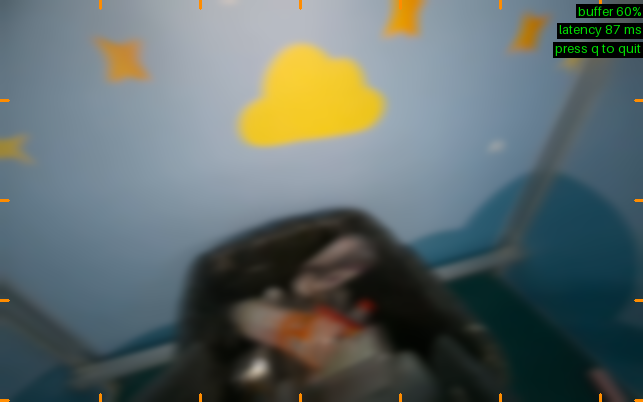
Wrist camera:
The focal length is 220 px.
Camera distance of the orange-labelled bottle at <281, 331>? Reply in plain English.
About 29.2 centimeters.
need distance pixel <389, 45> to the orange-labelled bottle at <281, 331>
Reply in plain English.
Straight line: 41.6 centimeters.
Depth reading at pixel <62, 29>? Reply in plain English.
Somewhere near 25.3 centimeters.
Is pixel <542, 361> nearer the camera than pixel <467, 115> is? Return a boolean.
False
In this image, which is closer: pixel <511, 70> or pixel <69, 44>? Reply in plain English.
Pretty sure it's pixel <69, 44>.
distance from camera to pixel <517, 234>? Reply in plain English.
66.0 centimeters.
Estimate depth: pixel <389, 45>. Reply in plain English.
The depth is 34.3 centimeters.
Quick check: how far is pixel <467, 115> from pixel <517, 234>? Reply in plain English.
That's roughly 43.0 centimeters.
